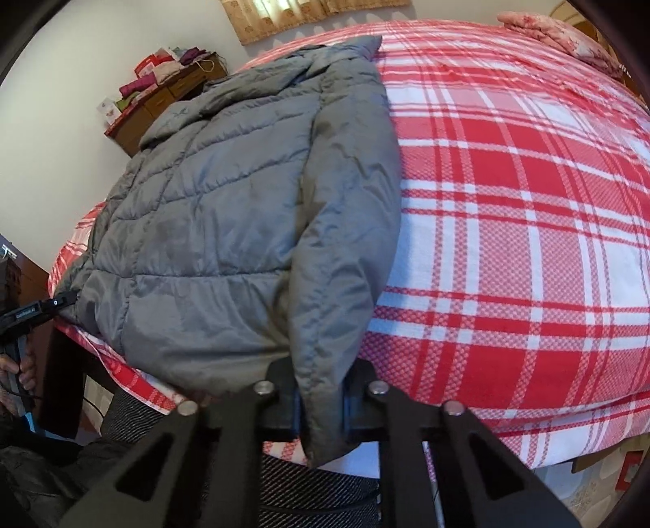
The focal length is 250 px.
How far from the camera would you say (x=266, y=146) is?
179 millimetres

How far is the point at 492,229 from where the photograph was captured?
0.11 meters

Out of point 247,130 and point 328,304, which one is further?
point 247,130

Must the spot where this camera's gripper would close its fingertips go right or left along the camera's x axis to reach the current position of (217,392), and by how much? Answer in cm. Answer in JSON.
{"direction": "left", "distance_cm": 6.1}

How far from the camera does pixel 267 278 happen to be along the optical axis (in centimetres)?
14.0

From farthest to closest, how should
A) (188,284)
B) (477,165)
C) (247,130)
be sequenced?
(247,130)
(188,284)
(477,165)

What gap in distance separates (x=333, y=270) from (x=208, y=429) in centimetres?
7.4

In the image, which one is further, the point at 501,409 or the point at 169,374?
the point at 169,374

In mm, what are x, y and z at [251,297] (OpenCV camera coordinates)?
(-38, 12, 138)

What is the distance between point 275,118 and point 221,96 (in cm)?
15.0

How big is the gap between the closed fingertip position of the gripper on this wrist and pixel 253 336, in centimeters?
3.7

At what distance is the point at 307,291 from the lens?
0.318ft

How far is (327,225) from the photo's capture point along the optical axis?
0.353 feet

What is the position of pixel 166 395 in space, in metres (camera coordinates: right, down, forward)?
(-0.131, 0.103, 0.169)

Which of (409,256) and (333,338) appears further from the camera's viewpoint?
(409,256)

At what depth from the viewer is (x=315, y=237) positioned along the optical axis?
10.6 cm

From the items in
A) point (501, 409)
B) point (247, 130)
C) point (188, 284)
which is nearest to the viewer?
point (501, 409)

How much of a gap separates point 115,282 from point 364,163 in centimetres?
24.9

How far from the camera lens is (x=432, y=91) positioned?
166 mm

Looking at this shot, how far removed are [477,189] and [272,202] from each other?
0.13 metres

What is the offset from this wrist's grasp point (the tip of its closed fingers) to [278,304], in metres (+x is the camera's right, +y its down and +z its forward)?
(-0.022, -0.022, 0.001)

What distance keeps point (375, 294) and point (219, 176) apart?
164mm

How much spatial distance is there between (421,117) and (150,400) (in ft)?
1.14

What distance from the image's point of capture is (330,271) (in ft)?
0.32

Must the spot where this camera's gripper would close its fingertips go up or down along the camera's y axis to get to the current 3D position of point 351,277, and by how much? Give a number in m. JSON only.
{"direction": "up", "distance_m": 0.036}

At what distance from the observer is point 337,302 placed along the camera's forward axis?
0.09 metres

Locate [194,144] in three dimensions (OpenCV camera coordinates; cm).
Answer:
(-13.8, -14.8, 22.5)
